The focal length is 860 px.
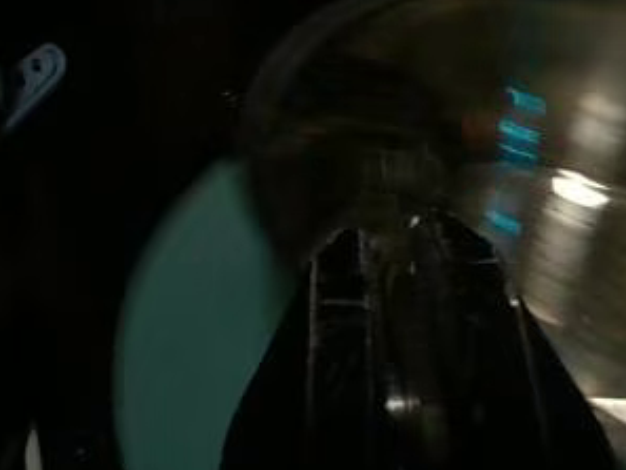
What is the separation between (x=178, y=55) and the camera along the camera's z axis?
1.127 feet

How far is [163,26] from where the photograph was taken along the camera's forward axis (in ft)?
1.185

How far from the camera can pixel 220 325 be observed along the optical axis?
0.207 metres

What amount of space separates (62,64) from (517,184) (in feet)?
0.666

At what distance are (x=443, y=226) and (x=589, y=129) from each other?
0.129 m

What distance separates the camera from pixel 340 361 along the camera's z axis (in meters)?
0.080

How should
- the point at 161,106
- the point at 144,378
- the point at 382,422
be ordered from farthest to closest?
1. the point at 161,106
2. the point at 144,378
3. the point at 382,422

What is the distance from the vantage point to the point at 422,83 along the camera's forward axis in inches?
7.90

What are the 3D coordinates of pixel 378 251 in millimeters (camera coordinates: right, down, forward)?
(8, 2, 98)

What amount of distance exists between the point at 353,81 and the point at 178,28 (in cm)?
19.2

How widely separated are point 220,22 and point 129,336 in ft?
0.629

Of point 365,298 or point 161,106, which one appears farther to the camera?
point 161,106

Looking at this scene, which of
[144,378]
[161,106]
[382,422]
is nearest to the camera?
[382,422]

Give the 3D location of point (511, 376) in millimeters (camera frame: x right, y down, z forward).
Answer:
(18, 12, 76)

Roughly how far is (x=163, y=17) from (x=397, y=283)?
0.980 ft

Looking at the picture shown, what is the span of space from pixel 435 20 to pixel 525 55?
0.026 m

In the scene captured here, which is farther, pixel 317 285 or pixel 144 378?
pixel 144 378

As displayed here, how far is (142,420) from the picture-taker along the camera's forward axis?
19.1 centimetres

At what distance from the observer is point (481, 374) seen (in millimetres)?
76

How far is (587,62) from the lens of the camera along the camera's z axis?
20.7 cm

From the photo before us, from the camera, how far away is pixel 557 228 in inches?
8.29

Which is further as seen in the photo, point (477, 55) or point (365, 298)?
point (477, 55)

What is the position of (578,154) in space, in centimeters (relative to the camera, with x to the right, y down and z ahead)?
(6.7, -2.1, 21.4)
